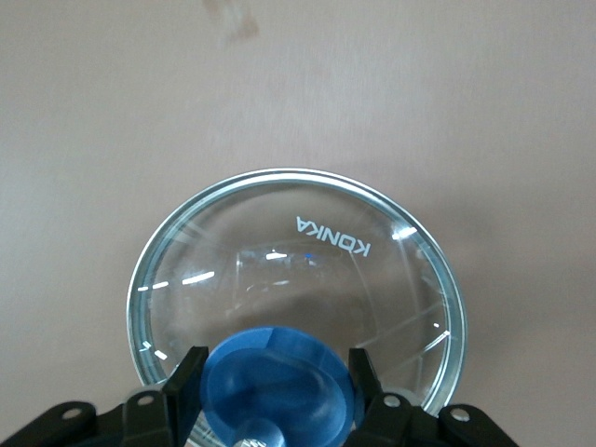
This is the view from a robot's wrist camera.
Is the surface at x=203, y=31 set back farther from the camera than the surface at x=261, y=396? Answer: yes
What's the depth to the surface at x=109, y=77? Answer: 18.6 centimeters
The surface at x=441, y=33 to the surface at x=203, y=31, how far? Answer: 11.8 centimeters
